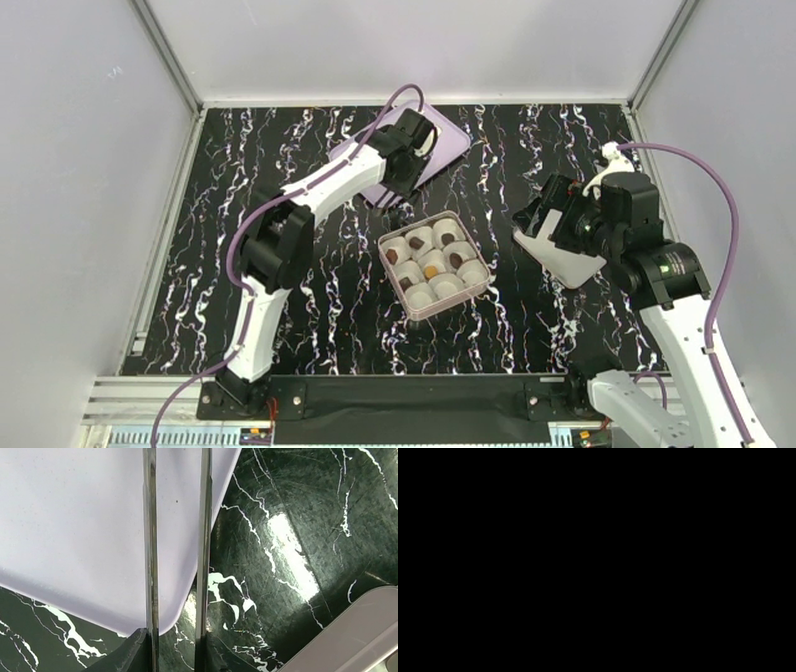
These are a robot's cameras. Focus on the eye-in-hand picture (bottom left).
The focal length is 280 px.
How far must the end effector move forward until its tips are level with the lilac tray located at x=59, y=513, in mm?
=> 97
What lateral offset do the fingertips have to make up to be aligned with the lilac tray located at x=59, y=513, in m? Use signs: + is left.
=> +0.087
